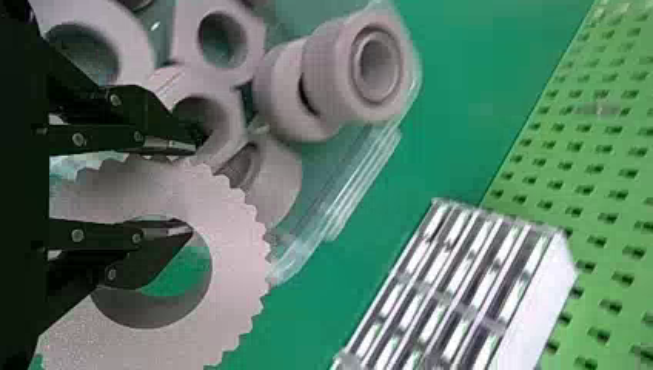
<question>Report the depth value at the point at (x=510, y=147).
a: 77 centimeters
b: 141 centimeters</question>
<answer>a</answer>
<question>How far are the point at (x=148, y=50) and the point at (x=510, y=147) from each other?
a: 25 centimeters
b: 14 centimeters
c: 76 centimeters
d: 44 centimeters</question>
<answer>c</answer>
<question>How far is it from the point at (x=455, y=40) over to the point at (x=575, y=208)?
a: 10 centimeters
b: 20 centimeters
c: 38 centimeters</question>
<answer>c</answer>
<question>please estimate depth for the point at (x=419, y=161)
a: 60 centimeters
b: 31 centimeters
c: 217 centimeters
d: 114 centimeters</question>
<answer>a</answer>
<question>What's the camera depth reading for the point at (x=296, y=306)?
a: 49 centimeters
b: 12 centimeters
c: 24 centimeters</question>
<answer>a</answer>
